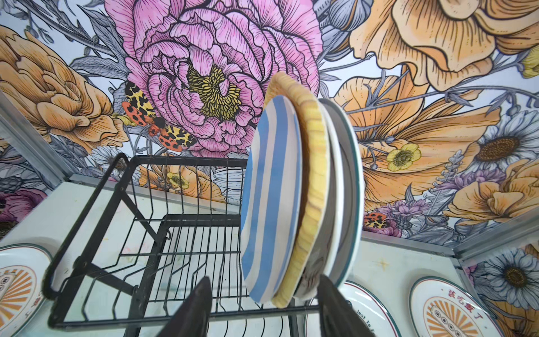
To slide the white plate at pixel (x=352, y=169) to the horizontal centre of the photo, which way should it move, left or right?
Left.
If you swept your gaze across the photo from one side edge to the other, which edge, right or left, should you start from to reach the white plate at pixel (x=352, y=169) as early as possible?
Right.
